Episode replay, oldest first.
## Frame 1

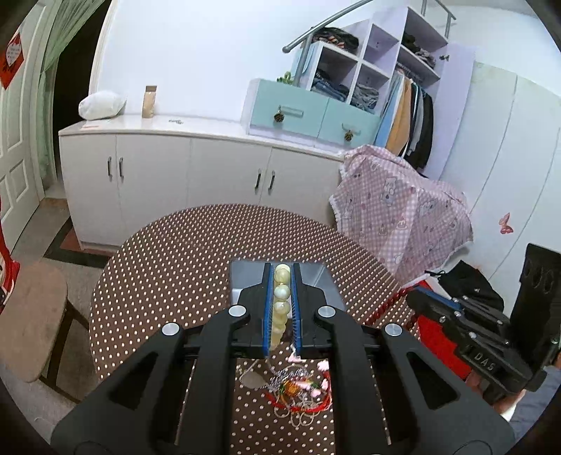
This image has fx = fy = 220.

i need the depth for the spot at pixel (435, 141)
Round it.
115 cm

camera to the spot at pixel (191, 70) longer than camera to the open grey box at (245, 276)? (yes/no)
Yes

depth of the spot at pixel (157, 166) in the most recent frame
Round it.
85 cm

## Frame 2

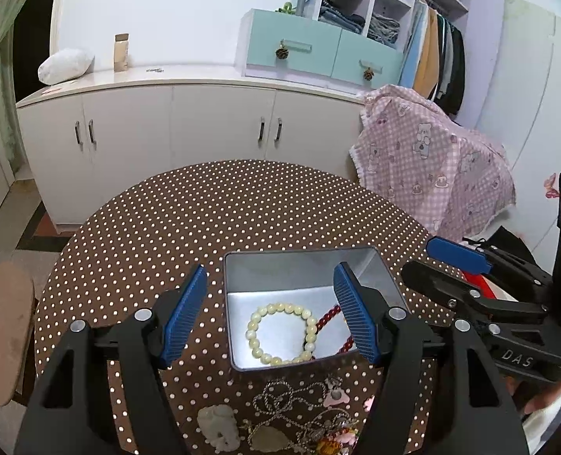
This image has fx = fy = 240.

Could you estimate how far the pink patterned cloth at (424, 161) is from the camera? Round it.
72 cm

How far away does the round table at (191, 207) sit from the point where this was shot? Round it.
30 cm

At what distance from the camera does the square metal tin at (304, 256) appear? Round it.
20 cm

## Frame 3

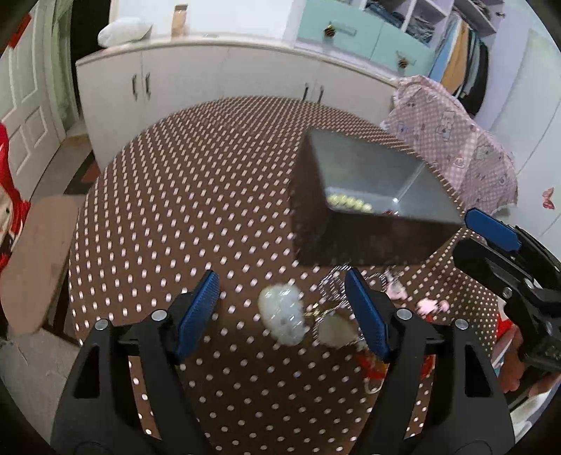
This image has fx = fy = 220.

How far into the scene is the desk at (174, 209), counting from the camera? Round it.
17 cm

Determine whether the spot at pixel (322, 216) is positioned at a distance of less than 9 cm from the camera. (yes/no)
No

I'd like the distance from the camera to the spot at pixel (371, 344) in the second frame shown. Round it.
7 cm

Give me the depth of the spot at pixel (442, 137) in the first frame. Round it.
111 cm

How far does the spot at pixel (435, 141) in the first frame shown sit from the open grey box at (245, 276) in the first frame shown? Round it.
153 cm

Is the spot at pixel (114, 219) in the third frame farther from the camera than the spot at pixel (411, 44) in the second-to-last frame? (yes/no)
No

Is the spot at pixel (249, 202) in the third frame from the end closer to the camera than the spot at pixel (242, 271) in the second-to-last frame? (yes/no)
No

